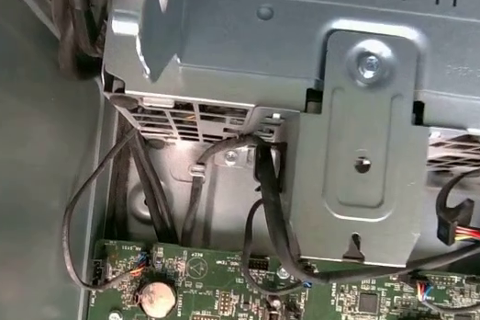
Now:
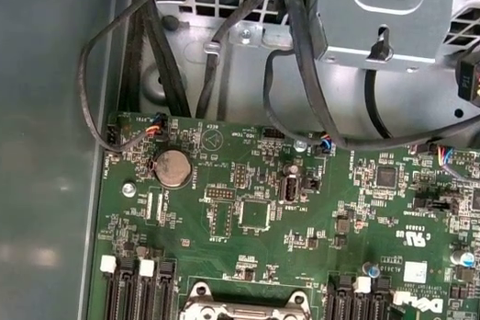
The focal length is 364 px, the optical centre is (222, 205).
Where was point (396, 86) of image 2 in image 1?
hidden
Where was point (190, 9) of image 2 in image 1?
[175, 138]
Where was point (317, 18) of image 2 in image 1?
[290, 225]
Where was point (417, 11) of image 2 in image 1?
[388, 218]
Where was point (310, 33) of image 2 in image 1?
[286, 229]
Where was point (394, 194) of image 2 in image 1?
[375, 319]
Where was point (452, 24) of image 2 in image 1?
[431, 161]
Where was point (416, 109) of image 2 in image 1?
hidden
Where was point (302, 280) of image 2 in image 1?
out of view
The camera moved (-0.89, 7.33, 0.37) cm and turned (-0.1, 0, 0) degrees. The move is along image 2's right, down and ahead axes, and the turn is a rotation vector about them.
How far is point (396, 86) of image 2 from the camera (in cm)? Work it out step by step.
Same point in image 1: hidden, so can't triangulate
Depth by eye ≈ 22.3 cm
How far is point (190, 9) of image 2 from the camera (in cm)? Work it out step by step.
Same point in image 1: (175, 138)
Lens distortion: small
Corrected for the turn = (175, 138) rotated by (0.1, 0, 0) degrees = (175, 137)
Disparity in y = 137 - 9 = 128 px
Pixels from centre = 137 - 205 = -68 px
Depth = (focal length * move down - pixels from centre * move ahead) / disparity = (364 * 7.33 - (-68) * 0.37) / 128 = (2668.12 - (-25.16)) / 128 = 2693.28 / 128 = 21.0 cm
